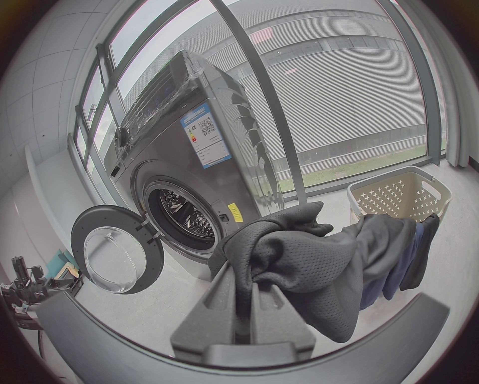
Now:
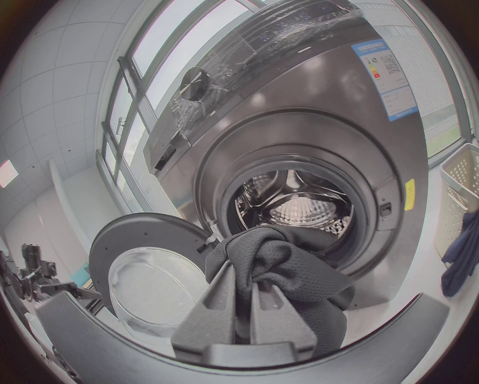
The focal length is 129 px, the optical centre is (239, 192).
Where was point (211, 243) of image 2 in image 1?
[145, 225]
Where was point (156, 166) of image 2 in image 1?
[112, 174]
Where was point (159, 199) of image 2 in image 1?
hidden
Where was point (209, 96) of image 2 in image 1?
[127, 146]
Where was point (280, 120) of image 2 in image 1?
[157, 164]
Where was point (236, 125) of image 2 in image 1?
[141, 163]
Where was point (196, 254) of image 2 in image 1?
[135, 232]
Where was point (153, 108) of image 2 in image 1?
[122, 98]
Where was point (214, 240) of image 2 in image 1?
[147, 223]
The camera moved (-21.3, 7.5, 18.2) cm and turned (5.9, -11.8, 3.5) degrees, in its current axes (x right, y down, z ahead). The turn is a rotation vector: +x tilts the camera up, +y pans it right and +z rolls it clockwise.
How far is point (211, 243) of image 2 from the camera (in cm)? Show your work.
Same point in image 1: (145, 225)
Lens distortion: too large to triangulate
Estimated depth ≈ 33.7 cm
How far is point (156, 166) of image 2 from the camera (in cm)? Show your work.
Same point in image 1: (112, 174)
Lens distortion: too large to triangulate
Estimated depth ≈ 32.5 cm
